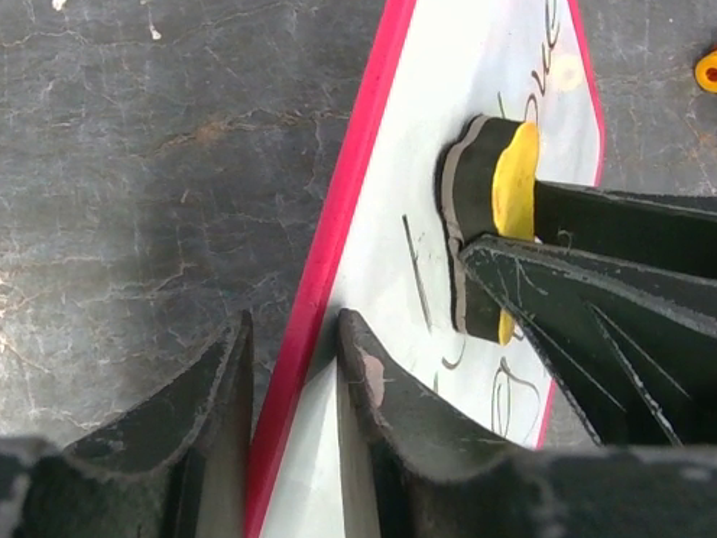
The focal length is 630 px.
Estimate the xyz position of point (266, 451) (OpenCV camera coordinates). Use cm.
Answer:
(-2.0, 3.9, 13.3)

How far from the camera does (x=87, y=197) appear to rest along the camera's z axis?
0.296m

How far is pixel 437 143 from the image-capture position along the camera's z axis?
18.0 centimetres

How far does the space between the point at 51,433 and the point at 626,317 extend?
25.7cm

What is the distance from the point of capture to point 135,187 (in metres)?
0.306

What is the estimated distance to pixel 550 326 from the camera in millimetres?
187

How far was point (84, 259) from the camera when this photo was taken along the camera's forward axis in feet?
0.970

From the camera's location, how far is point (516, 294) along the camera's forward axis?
187 millimetres

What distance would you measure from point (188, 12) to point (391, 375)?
0.913 ft

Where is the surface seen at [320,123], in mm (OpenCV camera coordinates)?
(-22, -81, 347)

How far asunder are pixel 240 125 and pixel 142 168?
5.7 centimetres

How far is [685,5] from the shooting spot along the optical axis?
46.4 centimetres

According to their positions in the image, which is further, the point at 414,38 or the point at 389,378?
the point at 414,38

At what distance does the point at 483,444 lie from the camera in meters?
0.077

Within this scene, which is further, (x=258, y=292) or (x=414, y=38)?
(x=258, y=292)

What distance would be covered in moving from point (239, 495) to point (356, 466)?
0.027m

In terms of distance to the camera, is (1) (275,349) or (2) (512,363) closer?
(2) (512,363)

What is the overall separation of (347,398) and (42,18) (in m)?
0.267

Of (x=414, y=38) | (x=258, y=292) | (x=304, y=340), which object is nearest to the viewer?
(x=304, y=340)

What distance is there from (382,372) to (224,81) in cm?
26.1

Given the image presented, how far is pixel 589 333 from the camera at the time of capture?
17.9 cm

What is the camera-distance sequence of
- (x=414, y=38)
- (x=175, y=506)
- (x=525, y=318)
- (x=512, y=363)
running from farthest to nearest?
(x=512, y=363) > (x=525, y=318) > (x=414, y=38) > (x=175, y=506)

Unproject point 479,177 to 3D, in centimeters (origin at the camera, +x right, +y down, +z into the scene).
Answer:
(3.4, -2.6, 17.9)
